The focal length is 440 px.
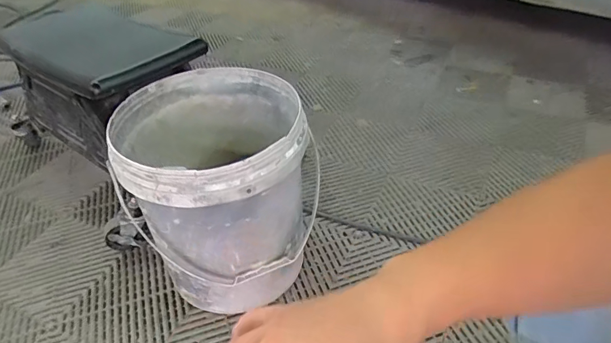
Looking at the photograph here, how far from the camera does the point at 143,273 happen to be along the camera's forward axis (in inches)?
31.97

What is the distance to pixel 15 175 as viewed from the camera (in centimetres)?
104.6

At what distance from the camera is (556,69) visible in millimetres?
1326

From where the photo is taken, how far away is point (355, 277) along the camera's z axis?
0.799 metres

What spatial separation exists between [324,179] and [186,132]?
1.150 ft

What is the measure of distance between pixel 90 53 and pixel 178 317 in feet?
1.941

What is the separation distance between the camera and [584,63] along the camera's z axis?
129.9cm

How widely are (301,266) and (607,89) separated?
0.967 m

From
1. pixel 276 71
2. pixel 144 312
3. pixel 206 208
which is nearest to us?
pixel 206 208

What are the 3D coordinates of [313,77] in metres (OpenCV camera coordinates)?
(0.024, -0.299, 1.379)

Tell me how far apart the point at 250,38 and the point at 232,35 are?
6.6cm

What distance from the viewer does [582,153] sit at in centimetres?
105.1

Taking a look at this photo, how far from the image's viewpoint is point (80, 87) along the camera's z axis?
2.464ft

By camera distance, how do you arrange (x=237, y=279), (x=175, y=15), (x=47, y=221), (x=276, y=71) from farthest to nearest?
1. (x=175, y=15)
2. (x=276, y=71)
3. (x=47, y=221)
4. (x=237, y=279)

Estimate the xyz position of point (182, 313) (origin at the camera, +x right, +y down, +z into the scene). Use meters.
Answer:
(-0.210, 0.243, 0.747)

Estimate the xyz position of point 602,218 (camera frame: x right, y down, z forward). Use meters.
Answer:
(0.184, 0.029, 0.269)

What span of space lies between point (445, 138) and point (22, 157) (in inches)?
42.22

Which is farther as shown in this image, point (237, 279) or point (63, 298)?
point (63, 298)

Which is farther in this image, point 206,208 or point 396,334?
point 206,208

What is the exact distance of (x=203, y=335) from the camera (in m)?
0.714

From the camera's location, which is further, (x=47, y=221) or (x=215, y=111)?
(x=47, y=221)

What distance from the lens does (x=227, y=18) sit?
168.7cm

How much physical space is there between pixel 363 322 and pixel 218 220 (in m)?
0.373
